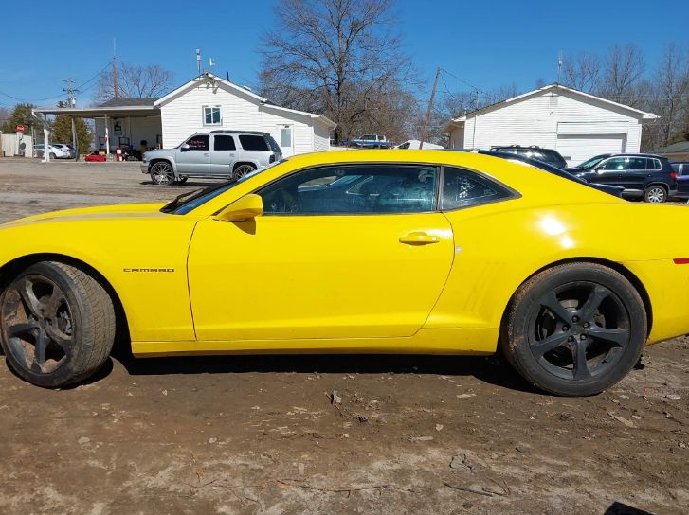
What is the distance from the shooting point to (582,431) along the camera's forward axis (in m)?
3.14

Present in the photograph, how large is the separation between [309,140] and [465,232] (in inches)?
1236

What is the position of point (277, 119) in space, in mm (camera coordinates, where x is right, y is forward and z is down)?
(-3902, 33873, -7978)

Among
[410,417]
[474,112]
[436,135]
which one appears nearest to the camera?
[410,417]

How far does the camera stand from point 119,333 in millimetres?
3825

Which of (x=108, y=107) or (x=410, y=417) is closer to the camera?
(x=410, y=417)

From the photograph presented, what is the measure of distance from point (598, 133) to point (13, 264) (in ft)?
113

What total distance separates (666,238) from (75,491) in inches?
135

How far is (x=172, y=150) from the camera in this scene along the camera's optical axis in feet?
65.5

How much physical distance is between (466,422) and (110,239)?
229cm

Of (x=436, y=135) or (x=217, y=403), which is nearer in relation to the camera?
(x=217, y=403)

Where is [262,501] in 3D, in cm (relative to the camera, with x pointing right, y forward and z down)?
(-35, 248, 105)

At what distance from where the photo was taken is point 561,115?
33.5 metres

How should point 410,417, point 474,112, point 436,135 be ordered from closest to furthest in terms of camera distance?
1. point 410,417
2. point 474,112
3. point 436,135

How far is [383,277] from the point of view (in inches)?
131

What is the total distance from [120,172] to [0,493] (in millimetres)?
26103

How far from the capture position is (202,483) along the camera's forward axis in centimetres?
259

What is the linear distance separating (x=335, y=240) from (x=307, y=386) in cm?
98

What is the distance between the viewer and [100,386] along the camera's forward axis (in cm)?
360

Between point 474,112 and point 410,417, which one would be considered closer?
point 410,417

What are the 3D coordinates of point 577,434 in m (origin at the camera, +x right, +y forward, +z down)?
(1.24, 3.11, 0.94)

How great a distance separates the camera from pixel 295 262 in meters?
3.29

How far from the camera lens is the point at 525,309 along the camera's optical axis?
341 centimetres
